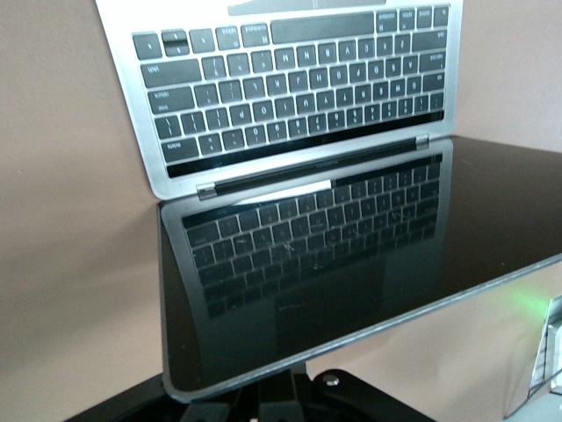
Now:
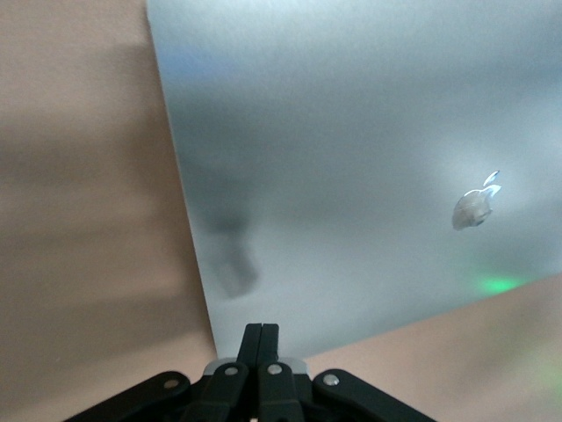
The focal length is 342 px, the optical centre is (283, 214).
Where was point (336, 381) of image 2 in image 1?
on the gripper
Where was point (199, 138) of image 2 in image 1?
out of view
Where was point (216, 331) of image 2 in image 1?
[145, 154]
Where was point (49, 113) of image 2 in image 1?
out of view
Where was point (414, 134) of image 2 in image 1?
out of view
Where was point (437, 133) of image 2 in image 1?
out of view
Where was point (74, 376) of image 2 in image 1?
[34, 187]
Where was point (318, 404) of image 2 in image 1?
on the gripper
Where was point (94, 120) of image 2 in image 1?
out of view
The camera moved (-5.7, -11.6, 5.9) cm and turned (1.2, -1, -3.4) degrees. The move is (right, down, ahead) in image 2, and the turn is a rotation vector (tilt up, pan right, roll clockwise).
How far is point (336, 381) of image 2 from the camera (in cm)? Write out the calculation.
In image 1: it moves with the camera, so can't triangulate
Depth by eye ≈ 10.7 cm
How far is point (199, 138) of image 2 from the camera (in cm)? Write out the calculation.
In image 1: out of view, so can't triangulate
Depth by eye ≈ 16.1 cm
